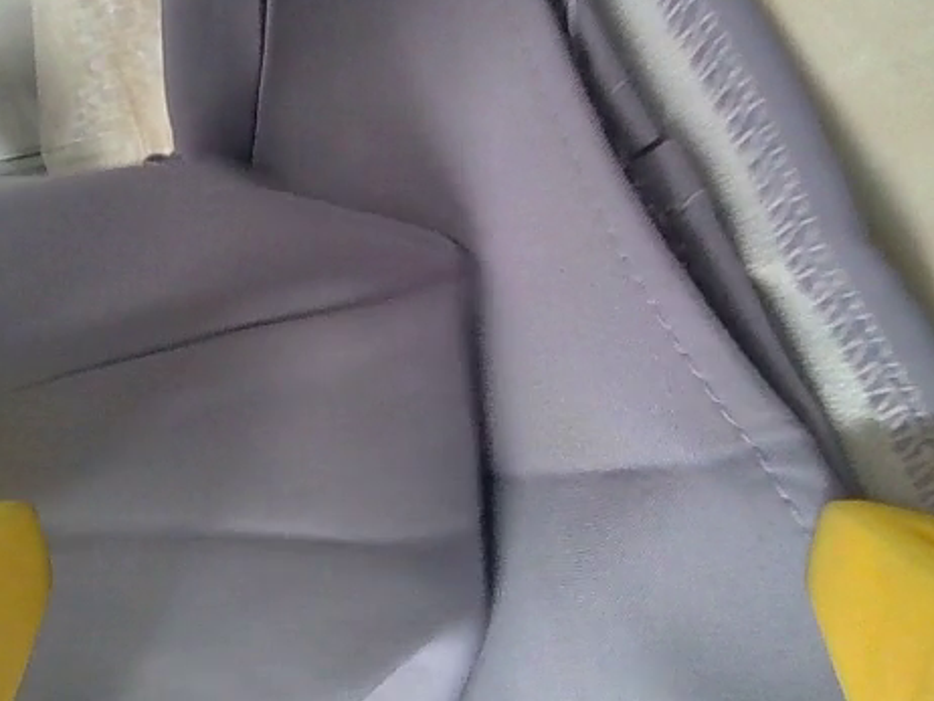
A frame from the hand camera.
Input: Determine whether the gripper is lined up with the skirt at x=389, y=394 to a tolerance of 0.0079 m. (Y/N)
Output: N
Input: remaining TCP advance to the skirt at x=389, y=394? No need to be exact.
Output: 0.05 m
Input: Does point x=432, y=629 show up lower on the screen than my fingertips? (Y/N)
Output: Y
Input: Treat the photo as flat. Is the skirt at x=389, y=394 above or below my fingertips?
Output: above
